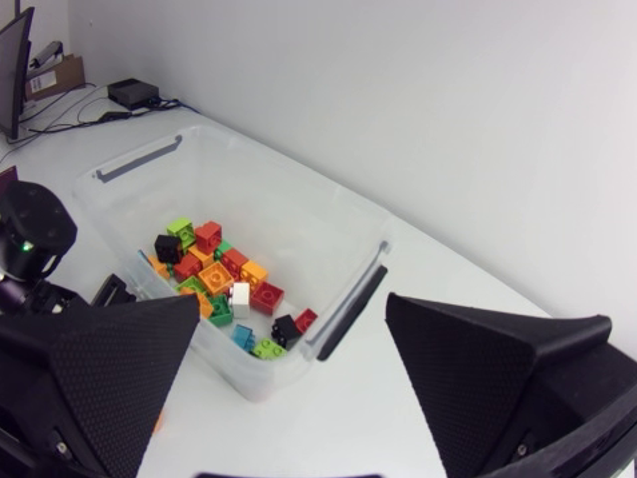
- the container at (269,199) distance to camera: 33.2 cm.
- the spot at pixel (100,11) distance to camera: 92.6 cm.
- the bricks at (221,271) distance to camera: 35.8 cm.
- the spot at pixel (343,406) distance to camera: 30.1 cm.
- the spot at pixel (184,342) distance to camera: 8.8 cm.
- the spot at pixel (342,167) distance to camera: 62.1 cm.
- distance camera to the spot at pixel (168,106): 80.2 cm.
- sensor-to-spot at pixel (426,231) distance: 57.2 cm.
